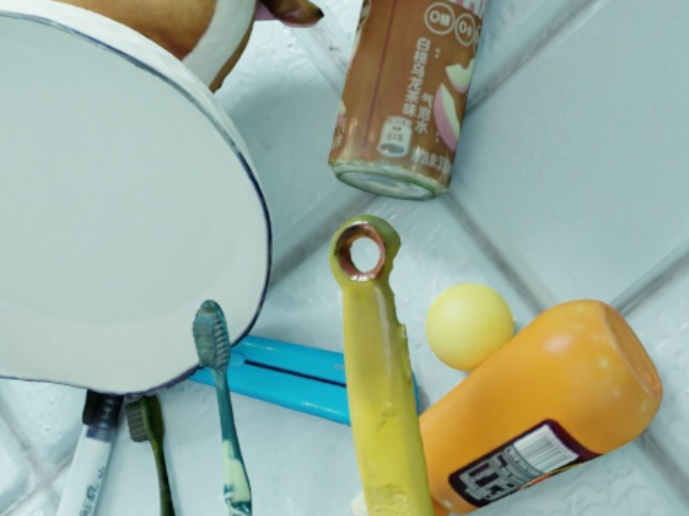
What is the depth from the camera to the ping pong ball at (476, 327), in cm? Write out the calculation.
Opposite edges: (433, 353), (501, 295)
Physical size across the line of sight ≈ 4.0 cm
Apparent size = √((501 - 433)² + (353 - 295)²) = 89 px
Focal length ≈ 1330 px
Depth = focal length × physical size / apparent size = 1330 × 4.0 / 89 = 59.8 cm
